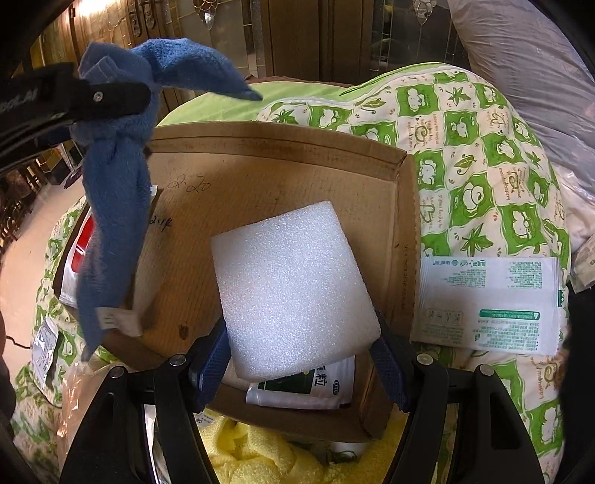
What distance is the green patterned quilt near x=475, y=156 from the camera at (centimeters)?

15.2 centimetres.

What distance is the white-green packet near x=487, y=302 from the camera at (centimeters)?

12.1 centimetres.

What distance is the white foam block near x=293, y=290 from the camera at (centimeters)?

10.6 centimetres.

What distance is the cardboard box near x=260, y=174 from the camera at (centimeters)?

20.2 centimetres.

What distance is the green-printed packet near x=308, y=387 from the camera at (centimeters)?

12.9 centimetres.

